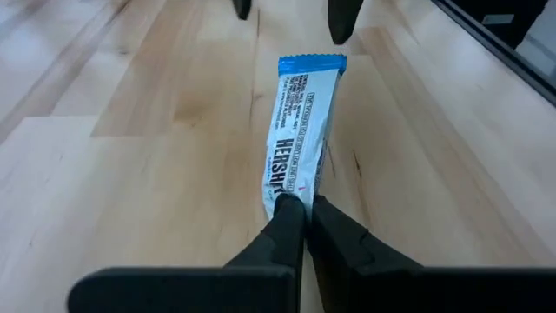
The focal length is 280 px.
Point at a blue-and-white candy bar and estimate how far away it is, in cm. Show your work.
Location: (299, 130)
Opposite edges: (268, 131), (326, 140)
Size in pixels = sqrt((326 - 268)**2 + (140 - 131)**2) = 59 px
Actual size ~ 2.6 cm
Depth = focal length * actual size / size in pixels = 280 * 2.6 / 59 = 12.3 cm
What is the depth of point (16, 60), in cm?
20.6
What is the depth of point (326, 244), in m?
0.076
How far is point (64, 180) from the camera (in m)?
0.132
